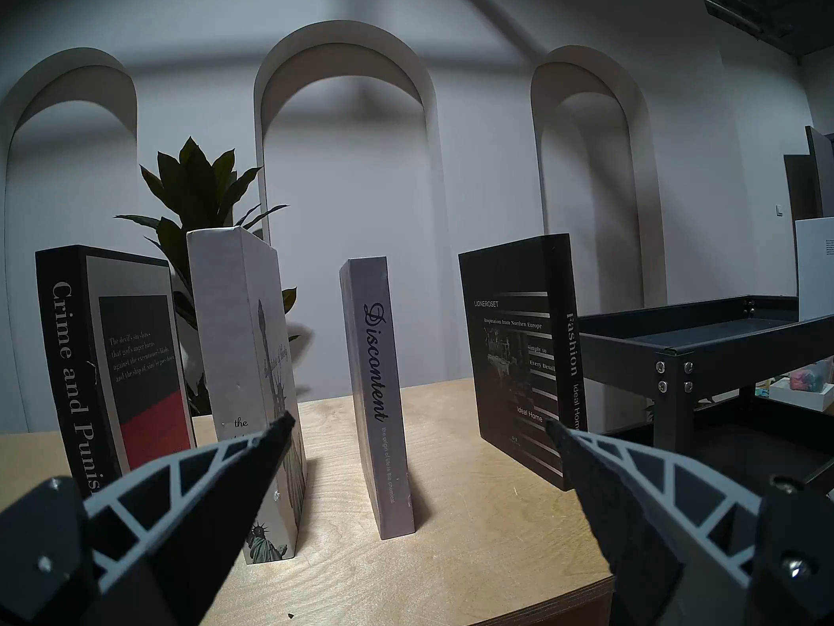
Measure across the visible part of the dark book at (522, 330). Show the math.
Physical size: about 24.6 cm
Opposite edges: (513, 242), (537, 473)
Size in the image = sqrt((537 - 513)^2 + (473 - 242)^2) = 232 px
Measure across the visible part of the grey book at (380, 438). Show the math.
Physical size: about 23.8 cm
Opposite edges: (362, 258), (391, 537)
Size in the image = sqrt((391 - 362)^2 + (537 - 258)^2) = 281 px
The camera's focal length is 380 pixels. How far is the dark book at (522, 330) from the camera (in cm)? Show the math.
Distance from the camera = focal length * physical size / size in the image = 380 * 24.6 / 232 = 40.3 cm
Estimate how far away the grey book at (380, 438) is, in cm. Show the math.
Distance from the camera = focal length * physical size / size in the image = 380 * 23.8 / 281 = 32.2 cm
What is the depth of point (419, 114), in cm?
185.1
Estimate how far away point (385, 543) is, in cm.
31.6
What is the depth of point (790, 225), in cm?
269.7
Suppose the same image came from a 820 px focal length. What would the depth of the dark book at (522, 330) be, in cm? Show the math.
Distance from the camera = focal length * physical size / size in the image = 820 * 24.6 / 232 = 86.9 cm
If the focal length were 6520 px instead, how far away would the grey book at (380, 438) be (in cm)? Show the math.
Distance from the camera = focal length * physical size / size in the image = 6520 * 23.8 / 281 = 552.2 cm
